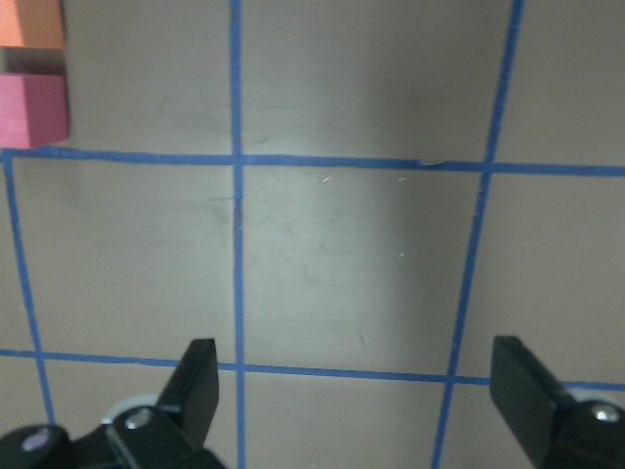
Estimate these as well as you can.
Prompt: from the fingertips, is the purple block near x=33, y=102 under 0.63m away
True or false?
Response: True

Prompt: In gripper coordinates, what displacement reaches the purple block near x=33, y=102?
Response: Left 0.264m; up 0.101m; forward 0.252m

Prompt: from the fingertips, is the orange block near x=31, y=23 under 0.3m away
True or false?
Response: False

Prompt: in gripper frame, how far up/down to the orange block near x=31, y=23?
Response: Up 0.163m

